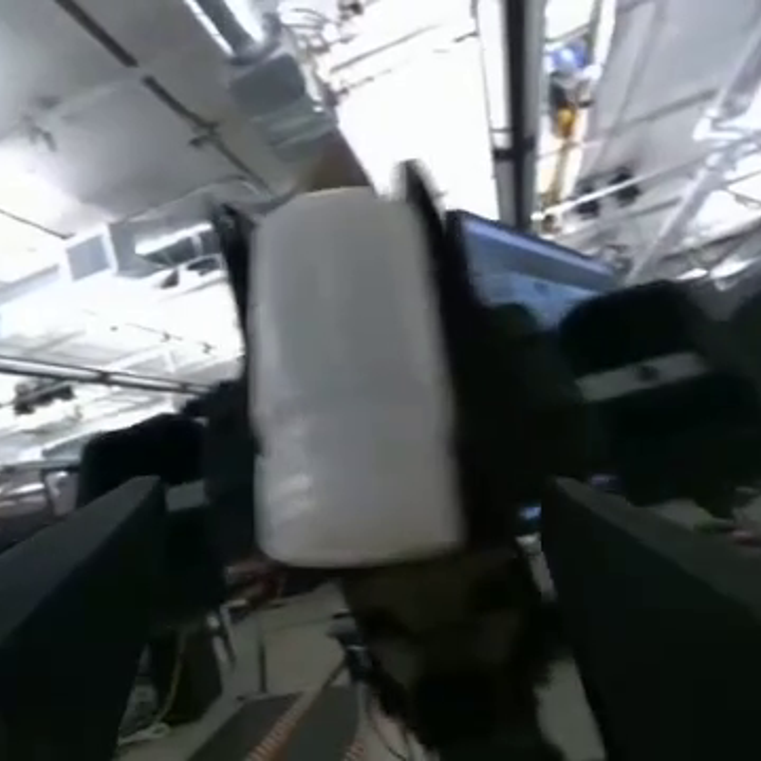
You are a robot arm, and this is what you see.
Quick one: fingertip distance to the small white bottle at (351, 387) in centimetres?
2.2
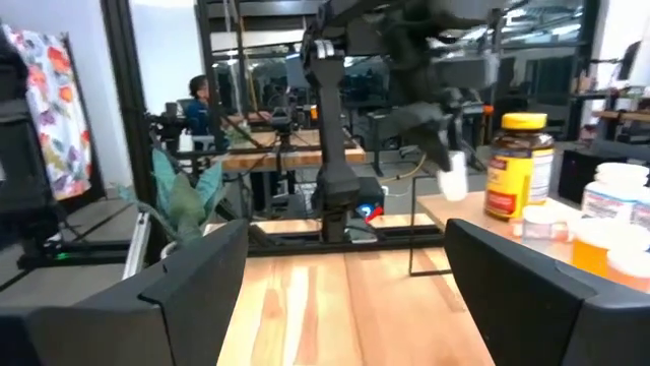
Quick one: fingertip distance to the white cap at (628, 260) in centimetres?
22.2
